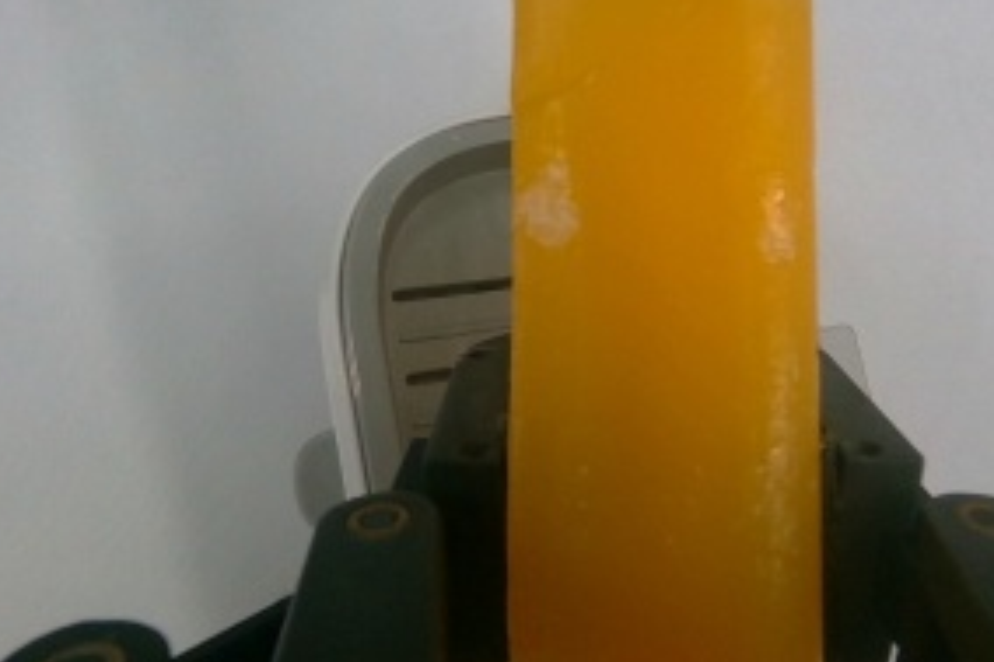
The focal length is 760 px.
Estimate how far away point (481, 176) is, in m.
0.15
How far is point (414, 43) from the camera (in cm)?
19.6
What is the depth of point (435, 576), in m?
0.07
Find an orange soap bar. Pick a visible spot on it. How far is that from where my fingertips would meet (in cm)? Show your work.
Where the fingertips would meet: at (632, 397), depth ≈ 11.2 cm
Orange soap bar: at (663, 502), depth ≈ 6.9 cm
Ahead = object depth − fingertip depth = 6.9 − 11.2 = -4.3 cm
Right of the fingertips ≈ -0.1 cm
Down from the fingertips ≈ 0.7 cm
Straight-line distance = √(ahead² + right² + down²) = √((-4.3)² + (-0.1)² + 0.7²) = 4.4 cm
